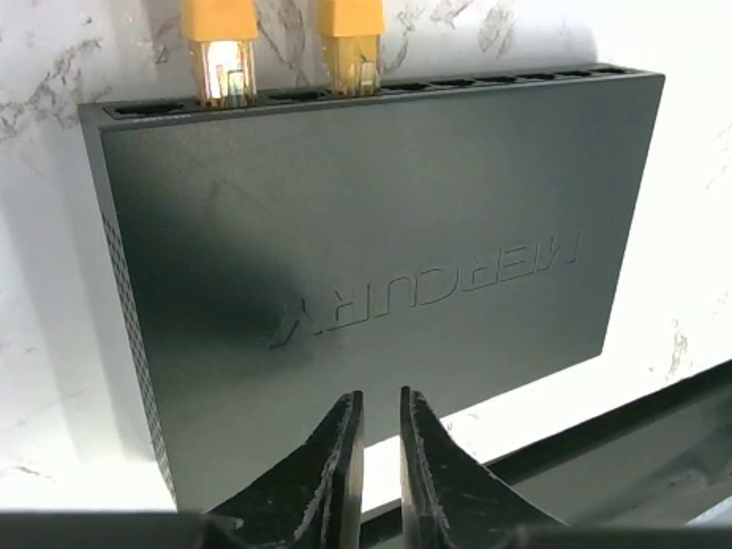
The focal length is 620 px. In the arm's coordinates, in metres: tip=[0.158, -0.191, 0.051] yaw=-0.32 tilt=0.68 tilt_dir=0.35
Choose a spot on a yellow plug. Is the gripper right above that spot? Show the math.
Yellow plug: at (215, 7)
Going straight down, the gripper lands at: (335, 368)
Error right in the image: about -0.020 m
Error up in the image: about 0.086 m
Image right, in the arm's axes = (cos(yaw), sin(yaw)) = (cos(-0.32), sin(-0.32)) = (0.949, -0.315)
Image up, in the arm's axes = (-sin(yaw), cos(yaw)) = (0.315, 0.949)
Move = error right * image right + error up * image up = -0.020 * (0.949, -0.315) + 0.086 * (0.315, 0.949) = (0.008, 0.088) m
Target = tip + move = (0.158, -0.191) + (0.008, 0.088) = (0.166, -0.103) m
Length of the move = sqrt(0.008^2 + 0.088^2) = 0.088 m
Lined up (within 0.02 m)? 0.088 >= 0.02, so no
